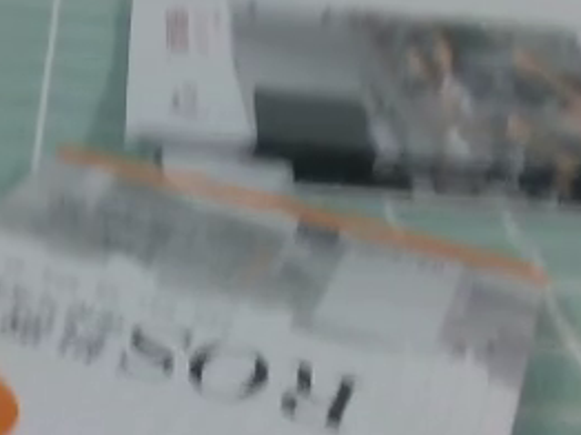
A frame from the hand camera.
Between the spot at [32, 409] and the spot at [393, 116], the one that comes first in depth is the spot at [32, 409].
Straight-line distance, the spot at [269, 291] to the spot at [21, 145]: 152 mm.
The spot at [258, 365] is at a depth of 397 mm.
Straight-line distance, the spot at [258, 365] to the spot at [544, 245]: 173 mm.
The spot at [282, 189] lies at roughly 530 mm from the camera.
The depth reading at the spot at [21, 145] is 535 mm.
